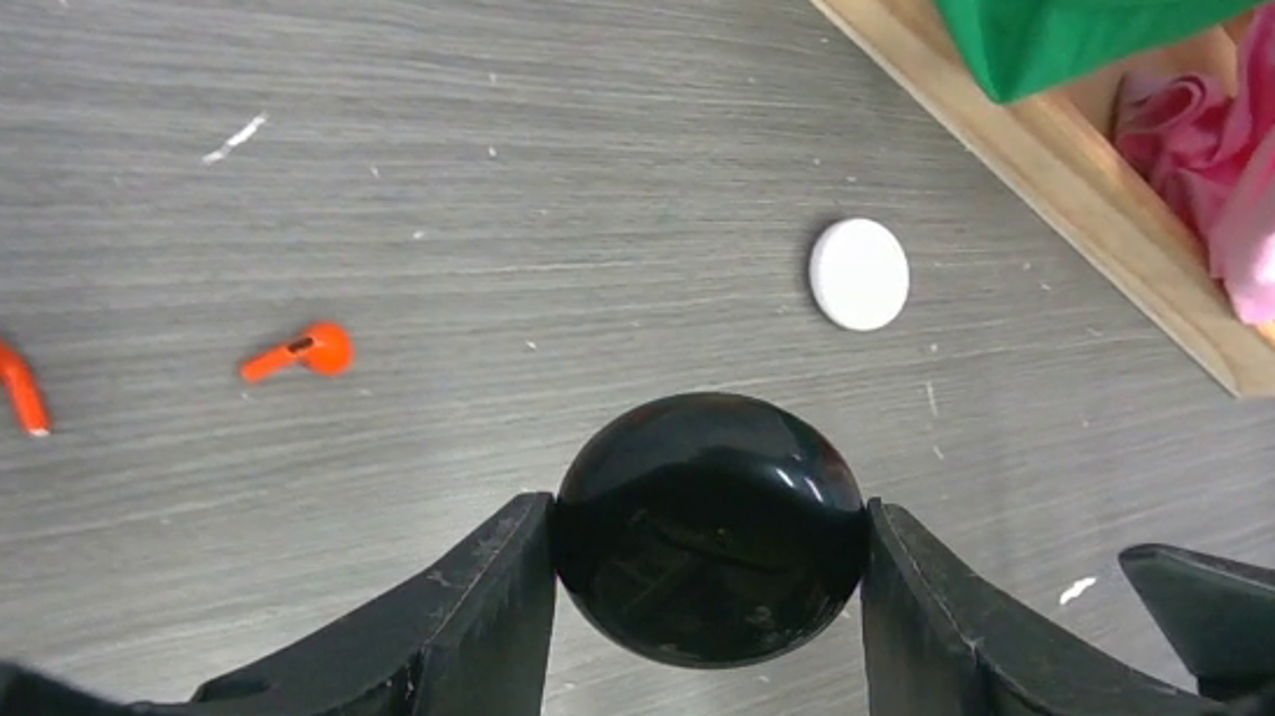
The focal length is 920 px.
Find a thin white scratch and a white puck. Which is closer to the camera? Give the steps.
Thin white scratch: at (243, 134), depth ≈ 28.3 cm
White puck: at (861, 271), depth ≈ 40.1 cm
Depths: 28.3 < 40.1
Closer to the camera: thin white scratch
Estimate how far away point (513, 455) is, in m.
0.326
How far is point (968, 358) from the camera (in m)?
0.460
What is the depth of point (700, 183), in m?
0.376
